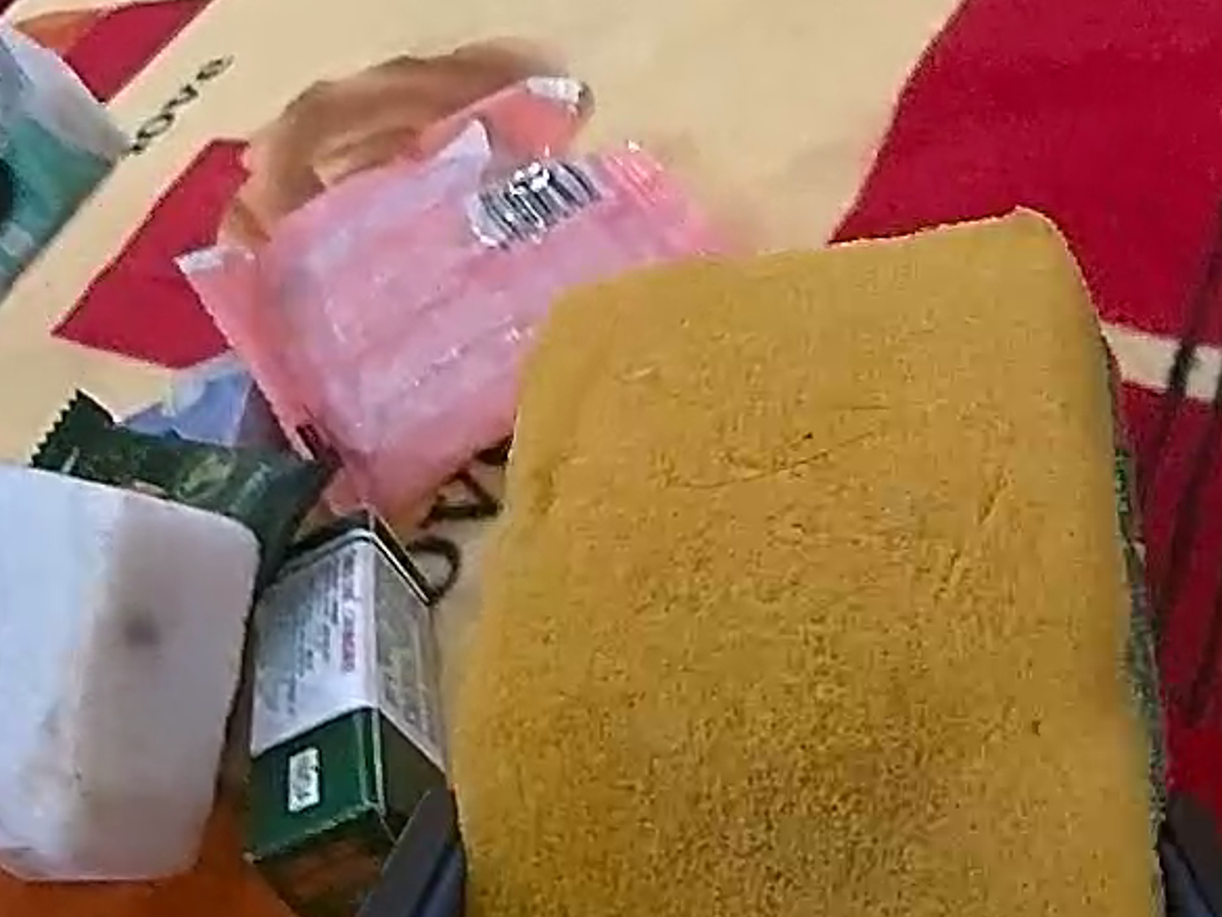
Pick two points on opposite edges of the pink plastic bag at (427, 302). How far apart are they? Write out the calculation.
Real size ≈ 9.2 cm
Opposite edges: (272, 406), (648, 157)
Size in the image = √((648 - 272)² + (406 - 157)²) = 451 px
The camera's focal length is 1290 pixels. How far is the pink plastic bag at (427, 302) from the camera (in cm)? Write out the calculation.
Distance from the camera = focal length × real size / size in the image = 1290 × 9.2 / 451 = 26.3 cm
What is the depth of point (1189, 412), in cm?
21.1
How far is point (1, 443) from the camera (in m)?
0.317
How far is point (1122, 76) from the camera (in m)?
0.270
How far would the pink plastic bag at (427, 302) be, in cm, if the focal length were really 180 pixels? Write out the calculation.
Distance from the camera = focal length × real size / size in the image = 180 × 9.2 / 451 = 3.7 cm
